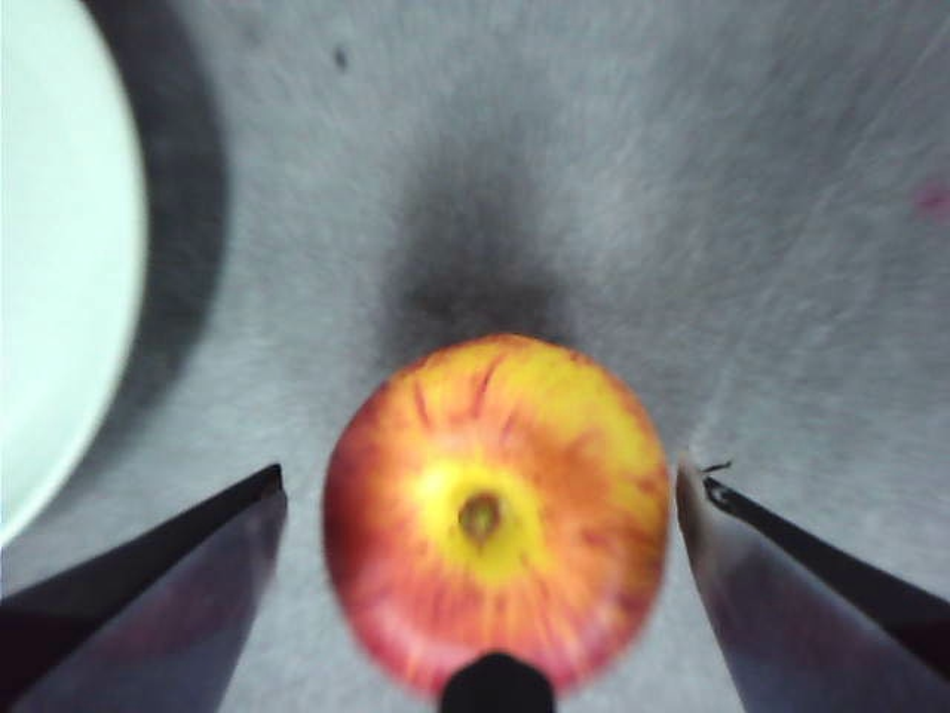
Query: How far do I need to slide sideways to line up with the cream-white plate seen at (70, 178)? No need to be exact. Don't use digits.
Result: Eleven centimetres to the left
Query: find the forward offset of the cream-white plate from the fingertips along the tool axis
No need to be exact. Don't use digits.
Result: Seven centimetres
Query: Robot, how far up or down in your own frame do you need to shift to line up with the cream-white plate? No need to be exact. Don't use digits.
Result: Five centimetres up
